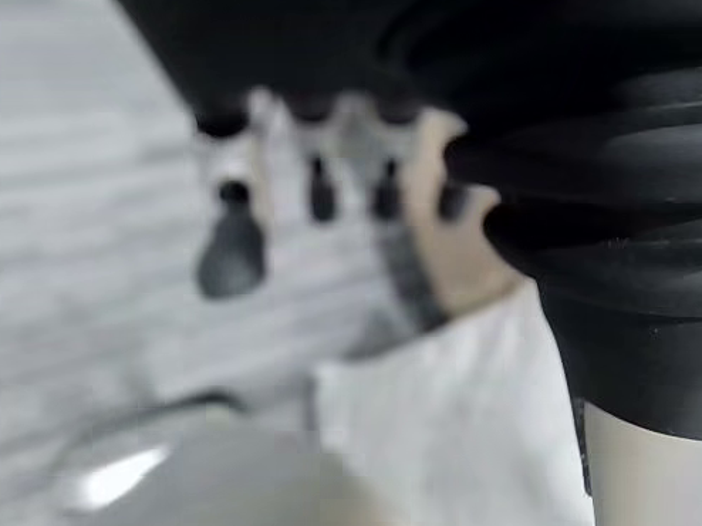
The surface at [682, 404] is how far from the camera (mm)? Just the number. 82
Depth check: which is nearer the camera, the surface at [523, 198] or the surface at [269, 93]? surface at [523, 198]
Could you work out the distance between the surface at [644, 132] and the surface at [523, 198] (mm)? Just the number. 25
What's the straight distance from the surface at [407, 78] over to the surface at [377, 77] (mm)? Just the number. 41
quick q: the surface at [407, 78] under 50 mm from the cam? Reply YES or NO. NO
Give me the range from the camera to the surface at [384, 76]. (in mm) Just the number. 128
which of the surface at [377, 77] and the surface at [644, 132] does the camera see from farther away surface at [377, 77]
